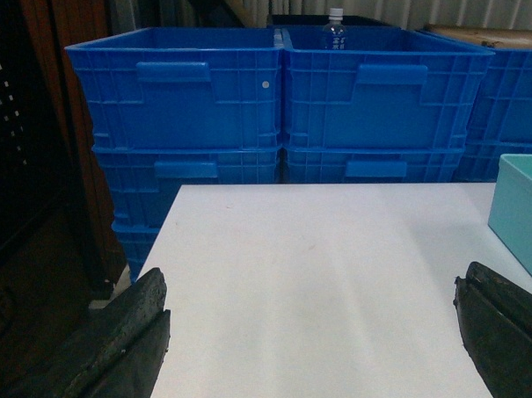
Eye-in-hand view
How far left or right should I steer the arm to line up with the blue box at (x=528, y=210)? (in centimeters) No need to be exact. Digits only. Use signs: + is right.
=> +28
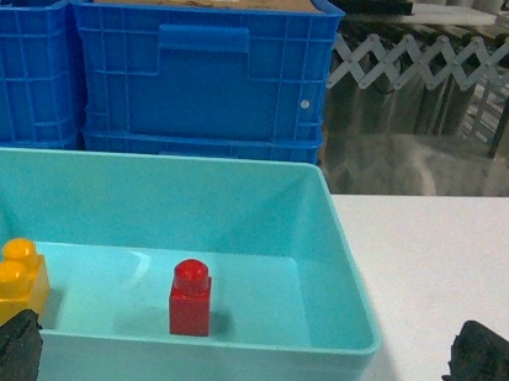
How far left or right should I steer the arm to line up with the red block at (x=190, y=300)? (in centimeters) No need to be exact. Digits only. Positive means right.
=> -2
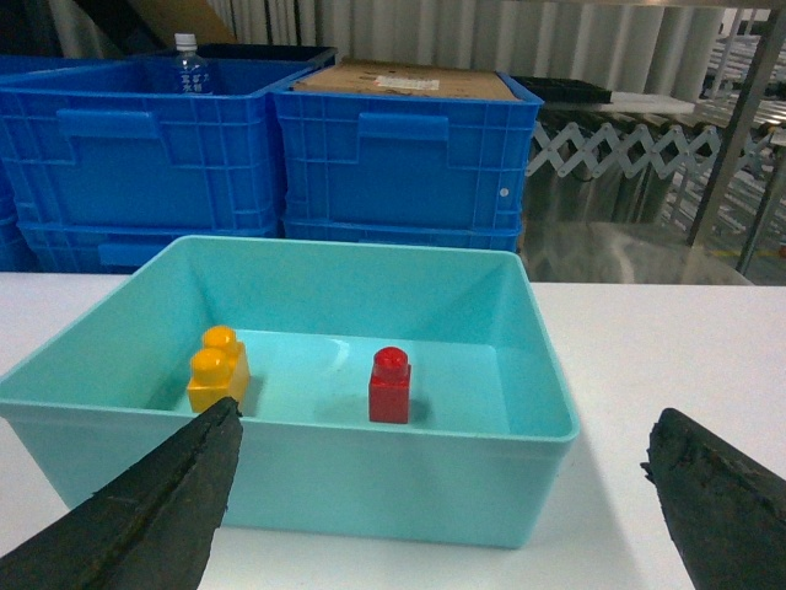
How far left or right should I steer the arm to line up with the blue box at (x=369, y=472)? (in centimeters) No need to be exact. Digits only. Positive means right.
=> -3
